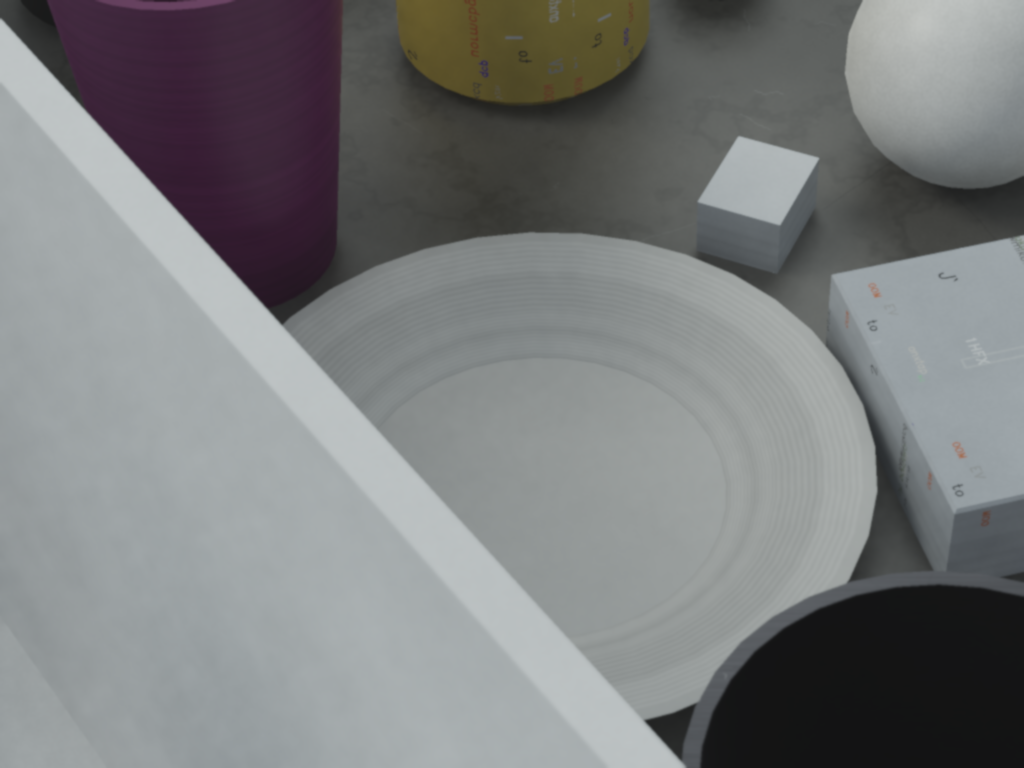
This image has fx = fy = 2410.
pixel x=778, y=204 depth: 63.1 centimetres
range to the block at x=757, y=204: 63.1 centimetres
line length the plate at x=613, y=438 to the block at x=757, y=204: 8.2 centimetres
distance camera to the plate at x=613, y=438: 59.3 centimetres
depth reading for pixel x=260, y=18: 55.8 centimetres
